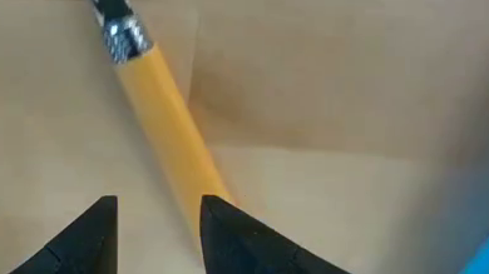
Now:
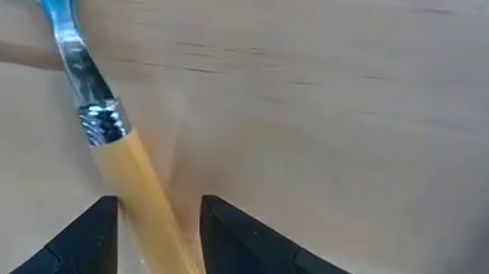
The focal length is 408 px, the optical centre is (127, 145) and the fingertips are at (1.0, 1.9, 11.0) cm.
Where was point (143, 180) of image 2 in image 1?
[164, 98]
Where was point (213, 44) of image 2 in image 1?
out of view
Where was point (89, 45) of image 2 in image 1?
out of view
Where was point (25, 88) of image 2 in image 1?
[46, 19]
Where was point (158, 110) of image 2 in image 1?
[176, 27]
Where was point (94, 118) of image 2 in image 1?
[116, 36]
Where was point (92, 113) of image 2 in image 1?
[113, 31]
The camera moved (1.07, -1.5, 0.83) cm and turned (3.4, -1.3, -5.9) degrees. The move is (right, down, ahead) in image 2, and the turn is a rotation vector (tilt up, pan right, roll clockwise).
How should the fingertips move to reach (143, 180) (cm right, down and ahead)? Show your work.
Same point in image 1: (164, 98)
Lens distortion: small
With the camera's turn undone = (164, 98) rotated by (-3.4, 1.3, 5.9) degrees = (177, 127)
Parallax in y = 127 − 180 = -53 px
Pixels from centre = 127 − 145 = -18 px
Depth = (focal length × move down − pixels from centre × move ahead) / parallax = (408 × (-1.5) − (-18) × 0.83) / (-53) = (-612 − (-14.94)) / (-53) = -597.06 / (-53) = 11.3 cm
Right of the camera = (x − centre x) × depth / focal length = (143 − 127) × 11.3 / 408 = 0.4 cm
Down from the camera = (y − centre y) × depth / focal length = (180 − 145) × 11.3 / 408 = 1.0 cm
Offset = (right, down, depth) − fingertips = (0.4, 1.0, 11.3) − (1.0, 1.9, 11.0) = (-0.6, -0.9, 0.3) cm
Would closing now pinch that exact spot? maybe
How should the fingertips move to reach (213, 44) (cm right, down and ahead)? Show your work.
Same point in image 1: out of view, so can't triangulate
Depth by eye ≈ 9.2 cm
Right of the camera = (x − centre x) × depth / focal length = (213 − 127) × 9.2 / 408 = 1.9 cm
Down from the camera = (y − centre y) × depth / focal length = (44 − 145) × 9.2 / 408 = -2.3 cm
Offset = (right, down, depth) − fingertips = (1.9, -2.3, 9.2) − (1.0, 1.9, 11.0) = (0.9, -4.2, -1.8) cm
Would closing now pinch that exact spot? no
